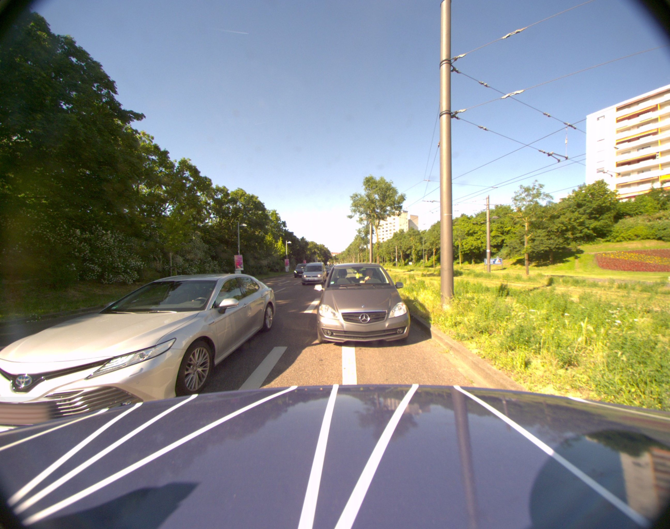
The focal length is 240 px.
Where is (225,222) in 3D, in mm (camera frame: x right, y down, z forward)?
(-15679, -6329, 33408)

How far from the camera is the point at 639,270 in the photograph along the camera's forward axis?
84.1 feet

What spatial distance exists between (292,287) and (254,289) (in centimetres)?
1314

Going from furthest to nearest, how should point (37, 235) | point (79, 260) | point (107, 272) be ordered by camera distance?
1. point (107, 272)
2. point (79, 260)
3. point (37, 235)

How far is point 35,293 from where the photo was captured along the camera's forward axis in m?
10.8

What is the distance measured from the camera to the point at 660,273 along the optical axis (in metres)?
24.0

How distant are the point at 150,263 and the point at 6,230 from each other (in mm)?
8481

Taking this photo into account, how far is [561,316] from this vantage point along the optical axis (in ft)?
17.3

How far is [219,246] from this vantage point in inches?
1109

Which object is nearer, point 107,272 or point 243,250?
point 107,272

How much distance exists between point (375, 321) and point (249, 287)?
3115 mm

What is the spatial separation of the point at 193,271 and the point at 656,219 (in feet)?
196

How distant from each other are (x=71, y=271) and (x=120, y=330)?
1399cm

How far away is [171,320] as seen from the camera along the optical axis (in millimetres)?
3311

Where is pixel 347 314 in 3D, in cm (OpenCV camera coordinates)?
(19, 85, 420)

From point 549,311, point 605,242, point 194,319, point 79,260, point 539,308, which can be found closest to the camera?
point 194,319

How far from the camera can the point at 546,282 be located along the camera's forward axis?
14.9m

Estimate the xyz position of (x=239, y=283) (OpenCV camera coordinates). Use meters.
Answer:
(-2.00, 0.34, 4.88)

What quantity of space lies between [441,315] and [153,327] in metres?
5.92

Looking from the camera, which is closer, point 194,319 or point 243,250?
point 194,319

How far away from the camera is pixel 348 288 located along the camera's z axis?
596 cm

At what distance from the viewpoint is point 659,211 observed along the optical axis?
35491 millimetres

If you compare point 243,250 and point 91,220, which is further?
point 243,250
